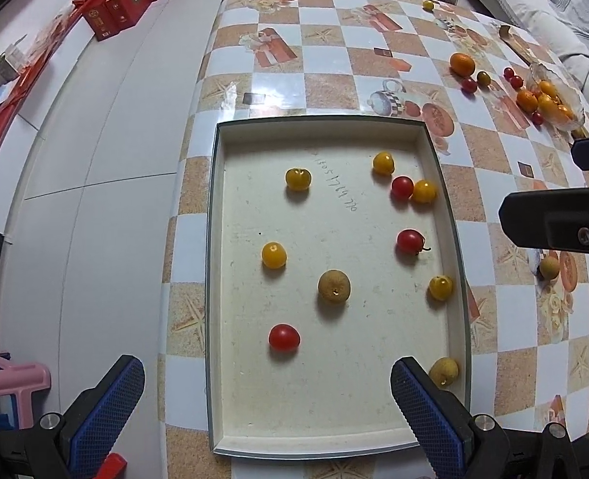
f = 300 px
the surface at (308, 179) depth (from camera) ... 27 centimetres.
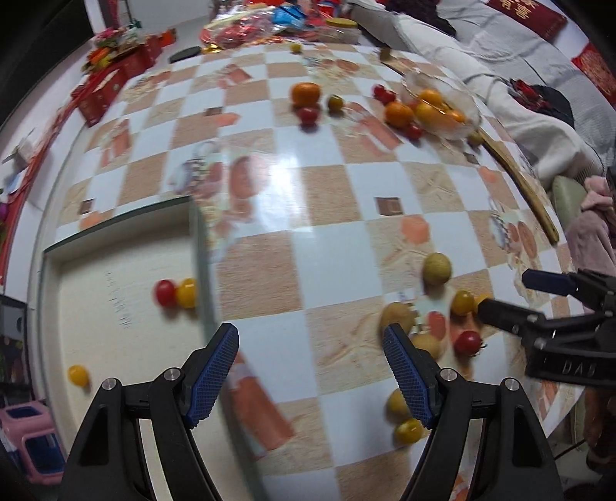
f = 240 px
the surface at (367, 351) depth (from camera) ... 17 centimetres.
